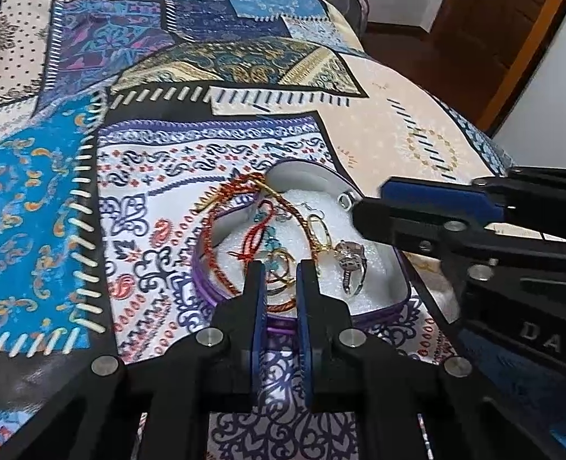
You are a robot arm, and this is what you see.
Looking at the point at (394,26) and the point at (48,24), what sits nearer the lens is the point at (48,24).
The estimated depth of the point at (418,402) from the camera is 6.7 centimetres.
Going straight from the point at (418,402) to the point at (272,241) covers 10.9 centimetres.
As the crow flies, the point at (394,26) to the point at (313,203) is 218.0 centimetres.
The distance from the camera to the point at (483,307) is 7.4 centimetres.
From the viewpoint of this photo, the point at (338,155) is 25.1 centimetres away.
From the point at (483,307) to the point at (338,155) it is 19.4 centimetres.
